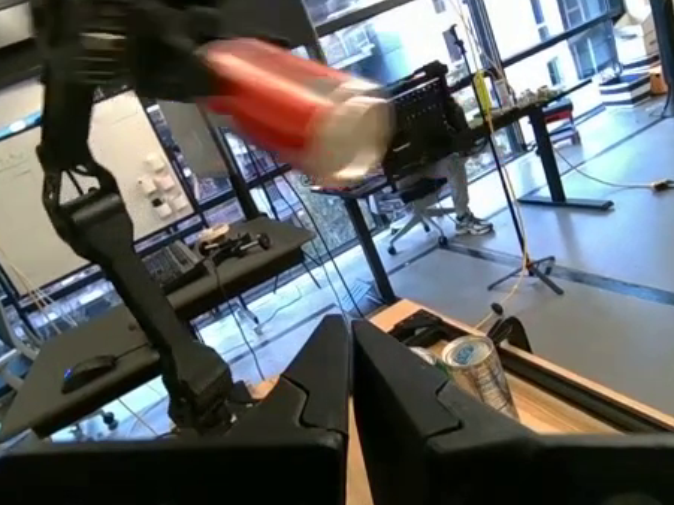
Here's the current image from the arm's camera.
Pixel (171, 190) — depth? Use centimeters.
327
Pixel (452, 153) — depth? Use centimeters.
269
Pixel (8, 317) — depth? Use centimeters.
268
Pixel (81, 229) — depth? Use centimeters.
56
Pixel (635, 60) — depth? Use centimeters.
457
